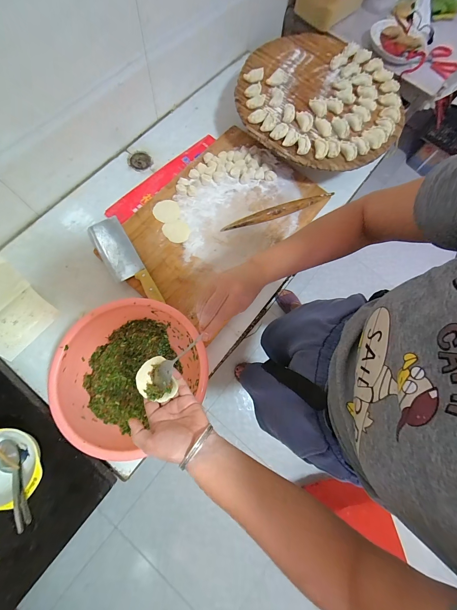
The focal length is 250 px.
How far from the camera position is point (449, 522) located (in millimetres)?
181

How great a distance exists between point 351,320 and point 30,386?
66.6cm

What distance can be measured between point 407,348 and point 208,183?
626 millimetres

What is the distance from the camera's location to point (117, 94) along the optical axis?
0.608 m

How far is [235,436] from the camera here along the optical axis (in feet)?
4.071

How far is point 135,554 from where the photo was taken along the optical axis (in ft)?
3.557

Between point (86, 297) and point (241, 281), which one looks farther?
point (86, 297)

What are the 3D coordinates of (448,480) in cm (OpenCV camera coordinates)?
(15.1, 11.9, 18.2)

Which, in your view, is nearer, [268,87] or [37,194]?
[37,194]

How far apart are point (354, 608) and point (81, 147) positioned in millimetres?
941

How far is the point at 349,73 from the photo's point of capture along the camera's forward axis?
681 mm

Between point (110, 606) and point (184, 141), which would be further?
point (110, 606)

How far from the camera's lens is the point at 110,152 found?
716 mm

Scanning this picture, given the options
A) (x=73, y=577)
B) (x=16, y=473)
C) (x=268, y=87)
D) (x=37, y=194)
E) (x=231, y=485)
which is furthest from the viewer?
(x=73, y=577)

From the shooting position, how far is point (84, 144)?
63.1 centimetres

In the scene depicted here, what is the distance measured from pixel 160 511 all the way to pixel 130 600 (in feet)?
1.015

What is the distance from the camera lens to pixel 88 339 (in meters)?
0.532

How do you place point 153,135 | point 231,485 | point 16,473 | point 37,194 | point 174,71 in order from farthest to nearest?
point 174,71 > point 153,135 > point 37,194 > point 16,473 > point 231,485

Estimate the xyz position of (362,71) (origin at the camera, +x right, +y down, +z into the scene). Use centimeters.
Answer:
(37.2, -65.5, 68.6)

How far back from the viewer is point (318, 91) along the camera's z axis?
68.4cm

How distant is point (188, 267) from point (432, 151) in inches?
72.49

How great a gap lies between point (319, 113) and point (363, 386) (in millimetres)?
719

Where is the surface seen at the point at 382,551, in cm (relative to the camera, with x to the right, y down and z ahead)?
(15.7, 25.0, 27.1)
